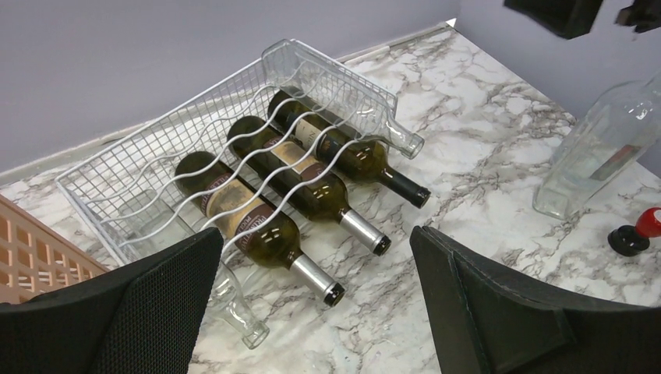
Along the approach axis only, how far from the fingertips to the wine bottle at pixel (271, 245)? Give it in mm. Digits only. Answer: 133
How far across, left or right, is the wine bottle at pixel (271, 245) from the jaws? Give it in mm. Answer: 67 to the left
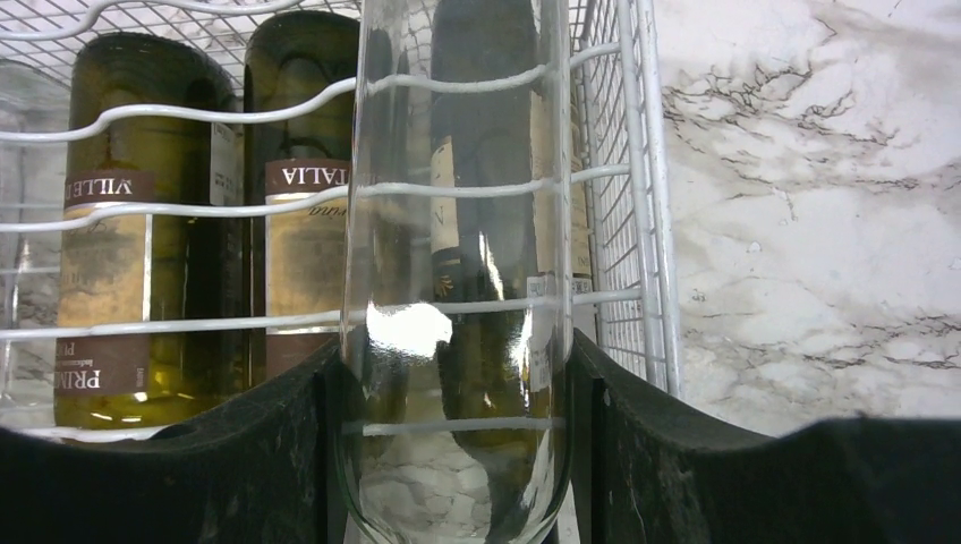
Along the approach axis only, how far from the fingertips to the wine bottle at pixel (149, 265)? Give it in mm. Digits only. Answer: 62
How far across, left or right, is the wine bottle at pixel (149, 265) from the jaws? Give it in mm. Answer: 144 to the left
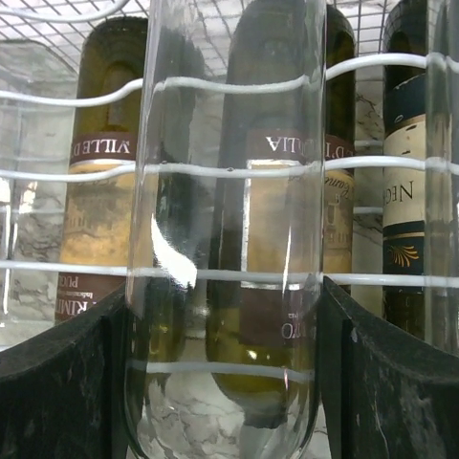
Along the approach axis only, how far from the fingertips to the wine bottle at pixel (397, 205)? Give it in mm. Digits only. Answer: 50
How far across, left or right, is the wine bottle at pixel (397, 205) from the jaws? Give it in mm. Answer: 74 to the right
